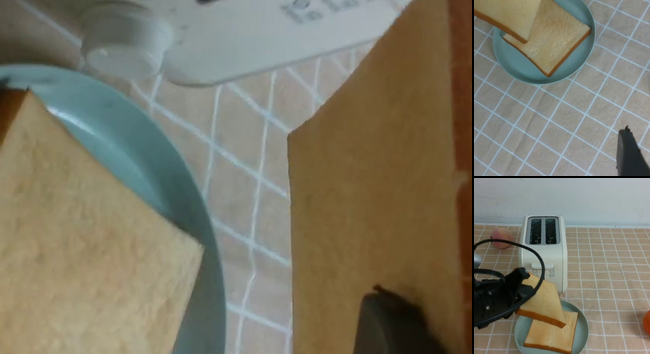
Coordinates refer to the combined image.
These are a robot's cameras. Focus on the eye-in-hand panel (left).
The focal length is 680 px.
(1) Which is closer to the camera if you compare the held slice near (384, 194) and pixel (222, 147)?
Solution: the held slice near (384, 194)
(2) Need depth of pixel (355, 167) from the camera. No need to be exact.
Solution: 137 millimetres
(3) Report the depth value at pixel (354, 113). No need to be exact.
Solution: 137 millimetres
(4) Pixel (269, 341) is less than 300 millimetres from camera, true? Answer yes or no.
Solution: no
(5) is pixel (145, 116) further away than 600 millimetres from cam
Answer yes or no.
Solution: no
